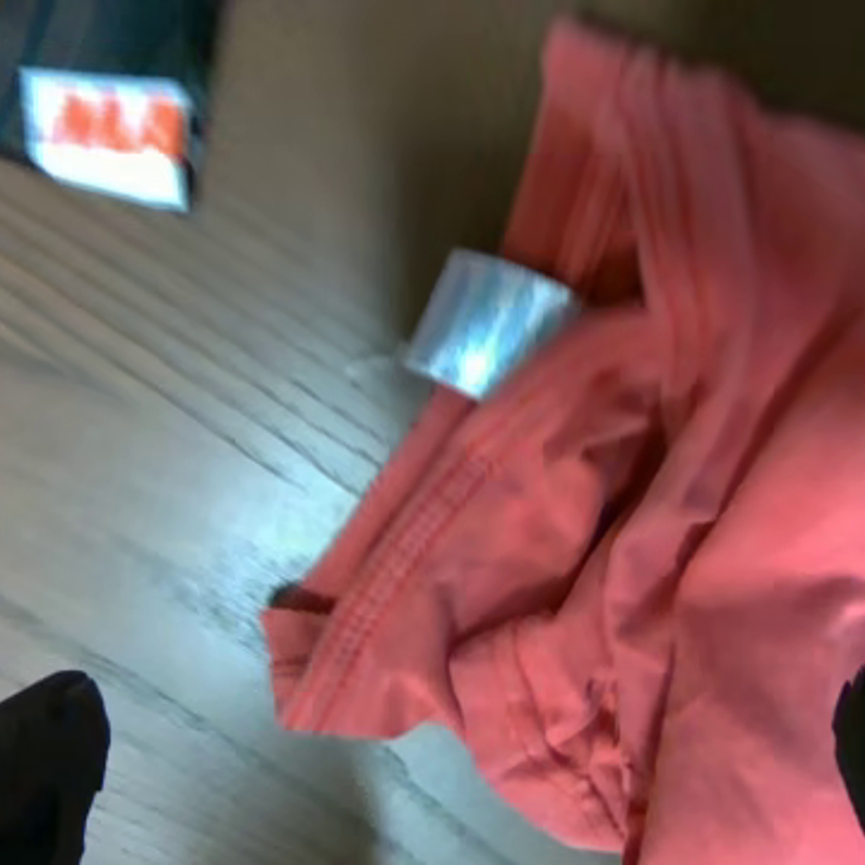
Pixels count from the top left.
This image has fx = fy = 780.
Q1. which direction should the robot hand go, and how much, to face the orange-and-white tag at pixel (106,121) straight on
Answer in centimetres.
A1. left: 7.9cm, up: 5.9cm

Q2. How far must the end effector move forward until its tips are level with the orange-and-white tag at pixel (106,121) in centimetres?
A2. approximately 11.1cm

